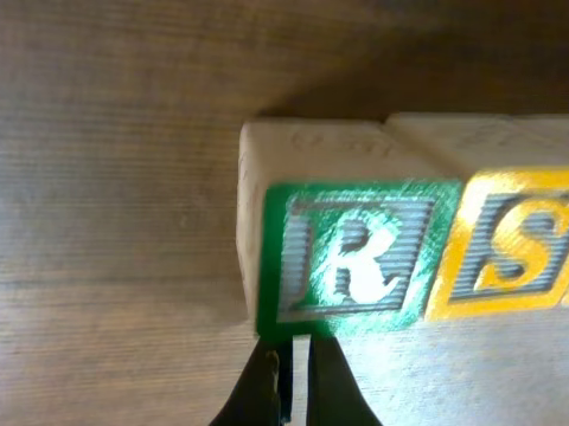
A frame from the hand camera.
> Find the distance between pixel <197, 130> and the camera.
About 3.0 in
> What distance is pixel <468, 357> from the camera at?
About 5.2 in
> Can you tell how far pixel <434, 27> is from the camera?
About 3.0 in
> which one closer to camera, pixel <81, 315> or pixel <200, 55>?
Pixel <200, 55>
> Please report the distance between the lens and pixel <280, 25>.
About 2.8 in
> Let me know the depth of pixel <360, 62>.
About 3.0 in
> Distance from pixel <468, 357> to pixel <197, 130>?
About 4.7 in
